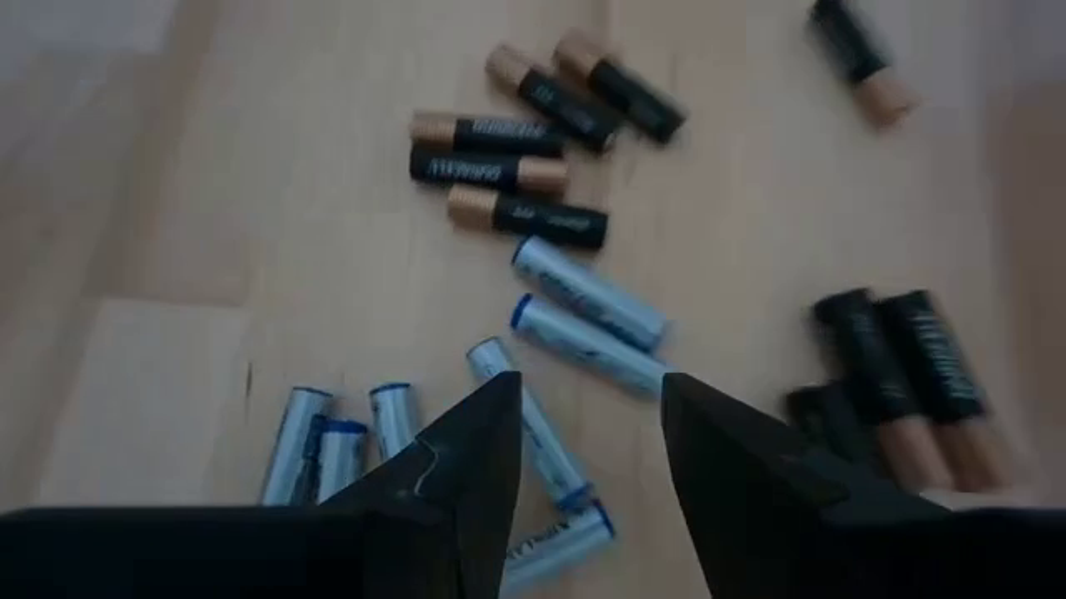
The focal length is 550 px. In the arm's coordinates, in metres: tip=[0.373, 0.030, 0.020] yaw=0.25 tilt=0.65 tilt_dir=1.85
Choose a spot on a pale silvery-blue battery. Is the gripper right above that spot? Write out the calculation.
Pale silvery-blue battery: pixel (542, 323)
Where the gripper would land: (581, 410)
Offset right in the picture ≈ -0.009 m
Offset up in the picture ≈ 0.020 m
Picture right, in the arm's axes = (cos(yaw), sin(yaw)) = (cos(0.25), sin(0.25)) = (0.969, 0.247)
Picture up, in the arm's axes = (-sin(yaw), cos(yaw)) = (-0.247, 0.969)
Move = offset right * picture right + offset up * picture up = -0.009 * (0.969, 0.247) + 0.020 * (-0.247, 0.969) = (-0.014, 0.017) m
Target = tip + move = (0.373, 0.030) + (-0.014, 0.017) = (0.359, 0.047) m
Distance to move = sqrt((-0.014)^2 + 0.017^2) = 0.022 m
Lined up (within 0.02 m)? 0.022 >= 0.02, so no
